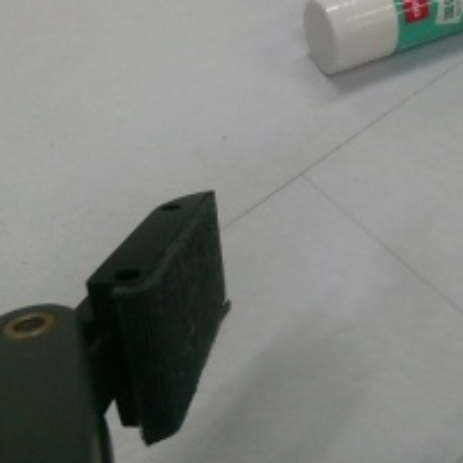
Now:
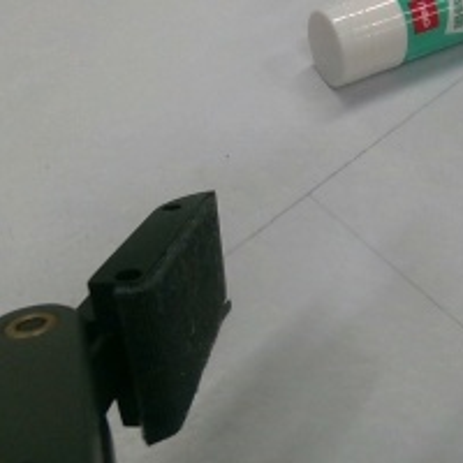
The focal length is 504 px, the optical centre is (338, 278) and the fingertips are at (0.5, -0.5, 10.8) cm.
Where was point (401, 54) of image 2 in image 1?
[393, 43]
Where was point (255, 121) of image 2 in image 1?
[252, 105]
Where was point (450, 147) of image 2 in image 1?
[439, 132]
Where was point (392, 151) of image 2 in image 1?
[382, 135]
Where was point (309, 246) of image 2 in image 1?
[301, 223]
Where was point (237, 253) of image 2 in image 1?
[231, 227]
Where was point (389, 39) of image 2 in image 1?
[381, 28]
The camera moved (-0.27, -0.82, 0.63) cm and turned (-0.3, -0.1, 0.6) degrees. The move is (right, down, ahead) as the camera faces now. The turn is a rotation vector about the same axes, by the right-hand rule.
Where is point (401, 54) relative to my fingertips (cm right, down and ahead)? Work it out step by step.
In image 1: (393, 43)
Lens distortion: small
With the camera's turn undone = (393, 43) rotated by (0.3, 0.1, -0.6) degrees = (392, 39)
Shift in y = 39 - 54 = -15 px
Pixels from centre = 39 - 278 = -239 px
Depth = (focal length × move down - pixels from centre × move ahead) / shift = (504 × (-0.82) - (-239) × 0.63) / (-15) = (-413.28 - (-150.57)) / (-15) = -262.71 / (-15) = 17.5 cm
Right of the camera = (x - centre x) × depth / focal length = (401 - 338) × 17.5 / 504 = 2.2 cm
Down from the camera = (y - centre y) × depth / focal length = (54 - 278) × 17.5 / 504 = -7.8 cm
Offset = (right, down, depth) - fingertips = (2.2, -7.8, 17.5) - (0.5, -0.5, 10.8) = (1.7, -7.3, 6.7) cm
Would the fingertips close on that exact spot? no
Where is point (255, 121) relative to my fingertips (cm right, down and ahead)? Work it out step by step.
In image 1: (252, 105)
Lens distortion: small
With the camera's turn undone = (252, 105) rotated by (0.3, 0.1, -0.6) degrees = (251, 103)
Shift in y = 103 - 121 = -18 px
Pixels from centre = 103 - 278 = -175 px
Depth = (focal length × move down - pixels from centre × move ahead) / shift = (504 × (-0.82) - (-175) × 0.63) / (-18) = (-413.28 - (-110.25)) / (-18) = -303.03 / (-18) = 16.8 cm
Right of the camera = (x - centre x) × depth / focal length = (255 - 338) × 16.8 / 504 = -2.8 cm
Down from the camera = (y - centre y) × depth / focal length = (121 - 278) × 16.8 / 504 = -5.2 cm
Offset = (right, down, depth) - fingertips = (-2.8, -5.2, 16.8) - (0.5, -0.5, 10.8) = (-3.3, -4.7, 6.0) cm
Would the fingertips close on that exact spot? no
